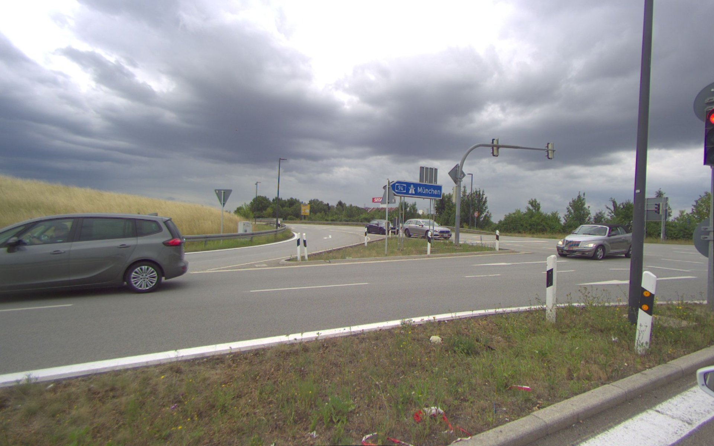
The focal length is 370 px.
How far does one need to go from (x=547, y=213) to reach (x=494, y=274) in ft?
130

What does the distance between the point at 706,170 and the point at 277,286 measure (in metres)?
8.32

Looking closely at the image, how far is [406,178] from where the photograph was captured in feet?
63.5

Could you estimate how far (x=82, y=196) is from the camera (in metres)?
27.5

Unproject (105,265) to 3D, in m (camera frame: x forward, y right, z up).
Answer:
(7.33, -5.08, -0.77)

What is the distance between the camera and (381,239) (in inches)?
844

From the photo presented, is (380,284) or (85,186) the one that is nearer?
(380,284)

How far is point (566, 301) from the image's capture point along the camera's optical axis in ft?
23.0

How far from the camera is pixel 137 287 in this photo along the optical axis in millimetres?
7918

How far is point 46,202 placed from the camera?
72.8 ft

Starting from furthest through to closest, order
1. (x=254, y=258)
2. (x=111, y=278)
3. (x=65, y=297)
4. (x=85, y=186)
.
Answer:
(x=85, y=186) > (x=254, y=258) > (x=111, y=278) > (x=65, y=297)

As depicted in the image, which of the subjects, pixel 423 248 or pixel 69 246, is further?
pixel 423 248

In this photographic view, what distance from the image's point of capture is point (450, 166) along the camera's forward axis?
69.2 feet

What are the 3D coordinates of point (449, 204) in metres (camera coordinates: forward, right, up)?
(56.68, 13.88, 3.10)

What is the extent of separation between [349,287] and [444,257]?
24.3ft

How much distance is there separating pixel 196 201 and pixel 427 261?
29.5 metres

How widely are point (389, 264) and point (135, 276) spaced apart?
7438 millimetres

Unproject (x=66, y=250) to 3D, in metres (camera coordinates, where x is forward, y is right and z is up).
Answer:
(7.00, -5.62, -0.46)

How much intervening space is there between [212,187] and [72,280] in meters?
15.3

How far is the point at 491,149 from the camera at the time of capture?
73.4 feet

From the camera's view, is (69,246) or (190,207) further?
(190,207)

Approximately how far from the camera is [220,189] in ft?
71.2

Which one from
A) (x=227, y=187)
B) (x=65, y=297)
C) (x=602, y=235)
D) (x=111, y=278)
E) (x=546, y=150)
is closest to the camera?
(x=65, y=297)
